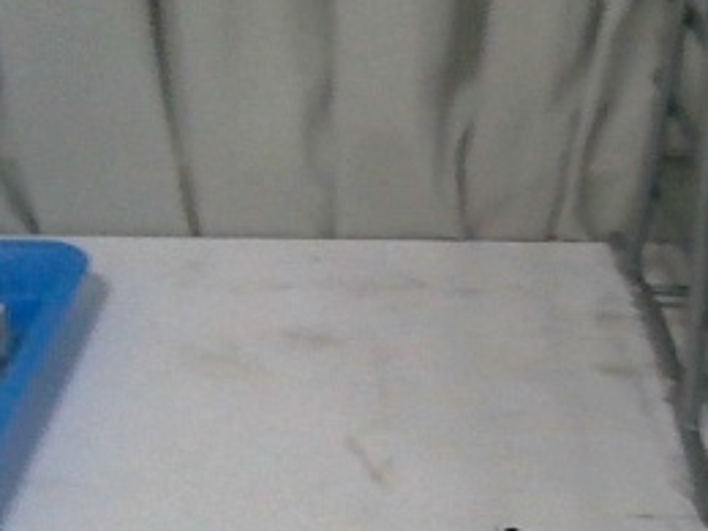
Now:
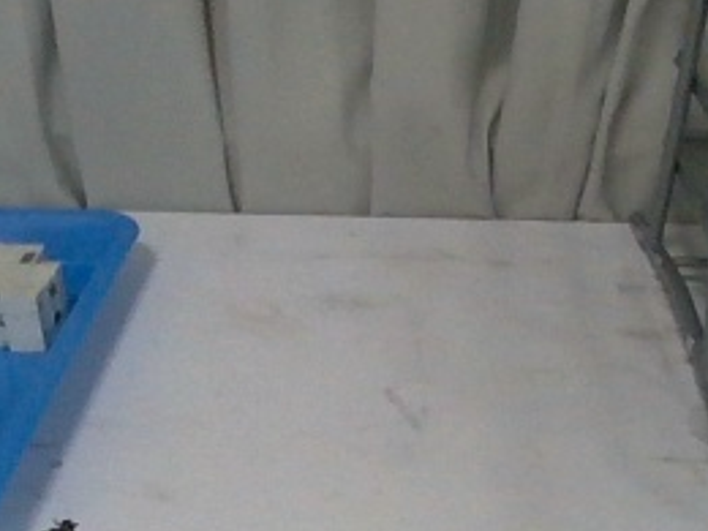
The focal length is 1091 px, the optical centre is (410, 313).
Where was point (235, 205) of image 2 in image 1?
[193, 229]
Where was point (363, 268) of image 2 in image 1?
[327, 298]
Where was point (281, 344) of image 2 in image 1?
[238, 388]
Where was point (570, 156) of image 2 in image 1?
[543, 177]
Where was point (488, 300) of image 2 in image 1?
[458, 334]
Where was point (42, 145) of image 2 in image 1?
out of view
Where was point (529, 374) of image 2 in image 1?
[499, 419]
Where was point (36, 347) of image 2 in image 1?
out of view
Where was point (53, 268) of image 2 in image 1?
out of view
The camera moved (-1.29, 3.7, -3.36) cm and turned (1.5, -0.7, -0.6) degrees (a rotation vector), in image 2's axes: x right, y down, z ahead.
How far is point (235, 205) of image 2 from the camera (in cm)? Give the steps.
In image 1: (193, 229)
Lens distortion: small
With the camera's turn undone = (193, 229) rotated by (-1.5, 0.7, 0.6) degrees = (208, 256)
Disparity in y = 256 - 205 = 51 px
Pixels from centre = 256 - 313 = -57 px
Depth = (focal length × move down - pixels from centre × move ahead) / disparity = (1091 × 3.7 - (-57) × (-3.36)) / 51 = (4036.7 - 191.52) / 51 = 3845.18 / 51 = 75.4 cm
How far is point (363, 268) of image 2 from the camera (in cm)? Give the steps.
In image 1: (327, 298)
Lens distortion: small
With the camera's turn undone = (327, 298) rotated by (-1.5, 0.7, 0.6) degrees = (340, 326)
Disparity in y = 326 - 268 = 58 px
Pixels from centre = 326 - 313 = 13 px
Depth = (focal length × move down - pixels from centre × move ahead) / disparity = (1091 × 3.7 - 13 × (-3.36)) / 58 = (4036.7 - (-43.68)) / 58 = 4080.38 / 58 = 70.4 cm
